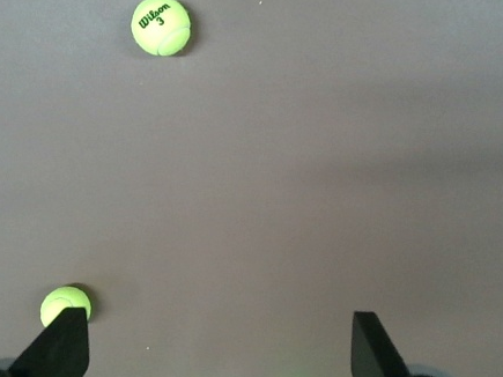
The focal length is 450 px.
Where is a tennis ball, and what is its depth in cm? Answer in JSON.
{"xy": [161, 23], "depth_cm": 50.6}
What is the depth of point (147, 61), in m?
0.576
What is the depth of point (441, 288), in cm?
65.0
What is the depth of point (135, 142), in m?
0.604
